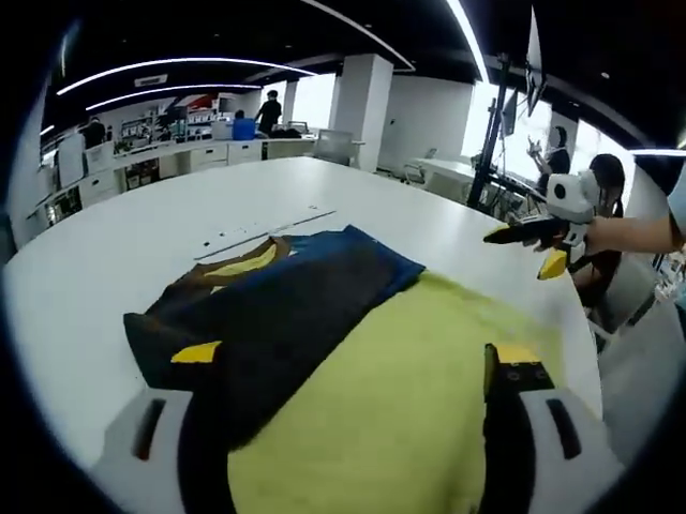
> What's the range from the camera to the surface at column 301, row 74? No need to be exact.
roughly 4500 millimetres
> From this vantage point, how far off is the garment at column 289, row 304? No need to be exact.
roughly 213 millimetres
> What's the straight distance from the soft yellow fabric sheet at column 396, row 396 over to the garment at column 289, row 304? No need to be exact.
roughly 131 millimetres
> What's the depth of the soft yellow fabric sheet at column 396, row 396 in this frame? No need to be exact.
roughly 149 millimetres
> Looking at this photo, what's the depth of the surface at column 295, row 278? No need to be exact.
roughly 245 millimetres
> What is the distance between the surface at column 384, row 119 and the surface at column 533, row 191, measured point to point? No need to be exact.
roughly 4150 millimetres
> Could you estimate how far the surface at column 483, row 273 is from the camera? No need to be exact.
roughly 329 millimetres
